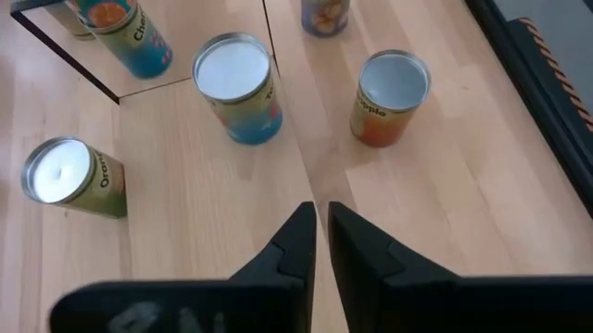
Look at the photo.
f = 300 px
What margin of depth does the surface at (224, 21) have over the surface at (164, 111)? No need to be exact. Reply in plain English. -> About 0.09 m further away.
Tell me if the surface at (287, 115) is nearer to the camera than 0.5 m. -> Yes
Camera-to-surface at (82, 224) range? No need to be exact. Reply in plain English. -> Approximately 0.37 m.
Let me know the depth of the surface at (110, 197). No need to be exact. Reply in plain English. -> 0.32 m from the camera.
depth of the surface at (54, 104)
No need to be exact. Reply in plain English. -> Around 0.42 m.
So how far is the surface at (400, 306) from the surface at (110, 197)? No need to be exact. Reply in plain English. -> roughly 0.34 m
